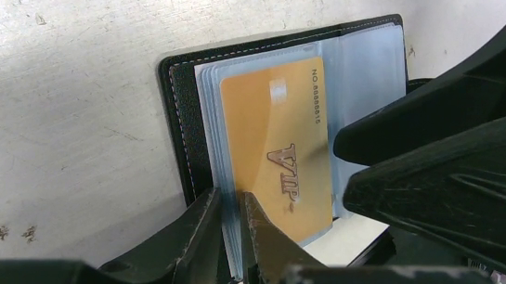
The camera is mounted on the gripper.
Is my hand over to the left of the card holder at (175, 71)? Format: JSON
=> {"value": false}
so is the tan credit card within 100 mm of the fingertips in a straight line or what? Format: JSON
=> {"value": true}
